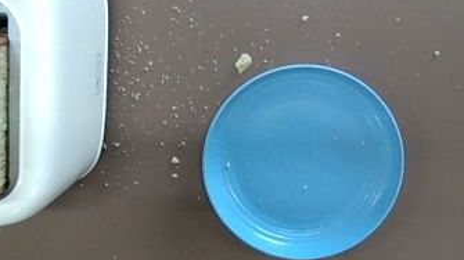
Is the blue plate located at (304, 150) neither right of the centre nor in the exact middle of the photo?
no
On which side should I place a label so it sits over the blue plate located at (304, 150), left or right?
right
